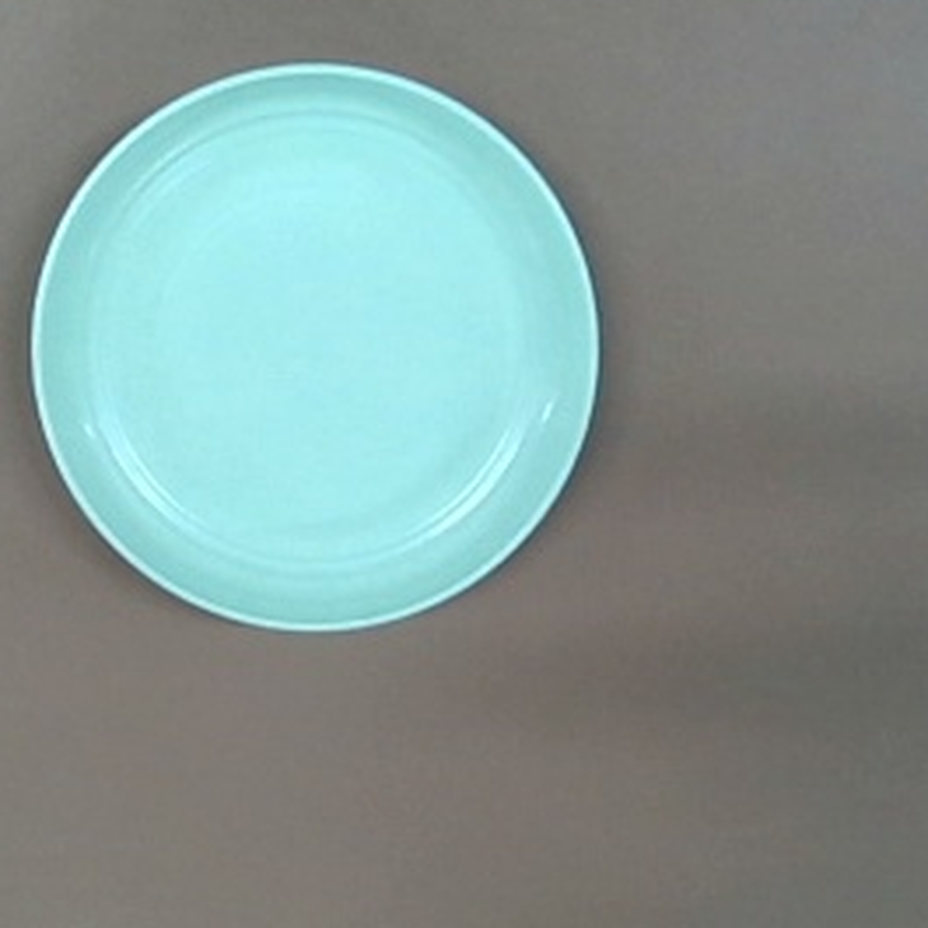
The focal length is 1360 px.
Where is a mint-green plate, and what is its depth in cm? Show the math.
Position in the image: (316, 299)
Endpoints: (33, 348), (597, 348)
Span in the image = 597 − 33 = 564 px
True span ≈ 19.7 cm
Distance = focal length × true span / span in the image = 1360 × 19.7 / 564 = 47.5 cm
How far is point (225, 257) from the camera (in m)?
0.483
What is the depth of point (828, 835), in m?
0.558
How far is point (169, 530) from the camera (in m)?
0.503
